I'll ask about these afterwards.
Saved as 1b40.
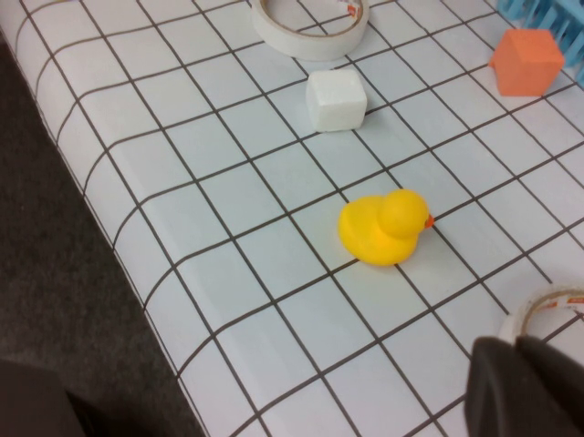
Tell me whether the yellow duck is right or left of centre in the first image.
Right
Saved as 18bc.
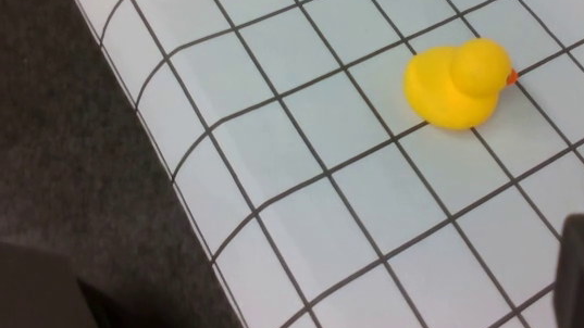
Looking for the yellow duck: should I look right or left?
Right
